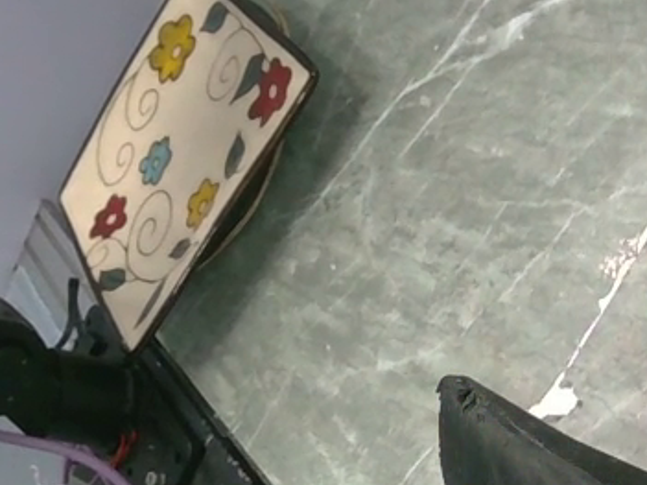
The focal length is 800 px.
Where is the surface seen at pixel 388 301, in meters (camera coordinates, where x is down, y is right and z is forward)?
(0.030, 0.031, 0.405)

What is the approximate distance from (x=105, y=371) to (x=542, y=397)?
11.98 inches

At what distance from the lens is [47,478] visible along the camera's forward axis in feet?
2.020

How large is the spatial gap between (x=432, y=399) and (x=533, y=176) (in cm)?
10.8

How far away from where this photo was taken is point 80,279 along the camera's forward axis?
0.658 meters

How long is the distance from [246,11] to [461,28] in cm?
14.8

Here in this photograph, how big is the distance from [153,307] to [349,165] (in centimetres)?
14.9

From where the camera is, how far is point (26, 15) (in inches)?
27.46

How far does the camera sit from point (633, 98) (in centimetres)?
33.8

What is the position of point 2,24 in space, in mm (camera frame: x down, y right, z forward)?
(-193, -285, 691)

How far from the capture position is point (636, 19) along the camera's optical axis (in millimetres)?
348

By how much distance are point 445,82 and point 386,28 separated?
0.212 feet

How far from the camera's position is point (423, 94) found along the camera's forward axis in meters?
0.427

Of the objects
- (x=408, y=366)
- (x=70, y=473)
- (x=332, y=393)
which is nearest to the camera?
(x=408, y=366)

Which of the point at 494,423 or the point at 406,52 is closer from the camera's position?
the point at 494,423

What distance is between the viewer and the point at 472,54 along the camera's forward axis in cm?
40.9

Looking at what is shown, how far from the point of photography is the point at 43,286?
0.718 m

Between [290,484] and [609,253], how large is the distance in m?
0.201

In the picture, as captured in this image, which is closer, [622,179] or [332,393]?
[622,179]

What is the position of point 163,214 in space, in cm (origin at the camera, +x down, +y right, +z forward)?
(-1.8, -10.7, 52.2)

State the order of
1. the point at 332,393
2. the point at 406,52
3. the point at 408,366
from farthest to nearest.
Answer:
the point at 406,52 → the point at 332,393 → the point at 408,366

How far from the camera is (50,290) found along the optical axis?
701mm

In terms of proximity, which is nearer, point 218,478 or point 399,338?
point 399,338
